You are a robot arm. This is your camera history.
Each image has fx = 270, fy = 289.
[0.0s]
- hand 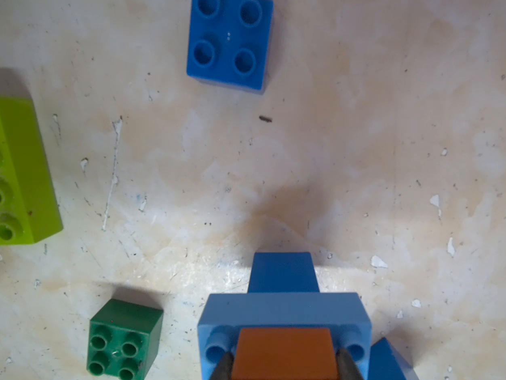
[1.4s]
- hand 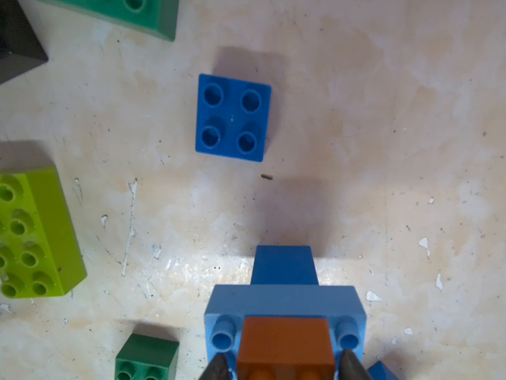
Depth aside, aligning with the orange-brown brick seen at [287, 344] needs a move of 0.001m to the right and 0.011m up.
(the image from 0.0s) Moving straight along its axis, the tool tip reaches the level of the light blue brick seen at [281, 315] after 0.012m.
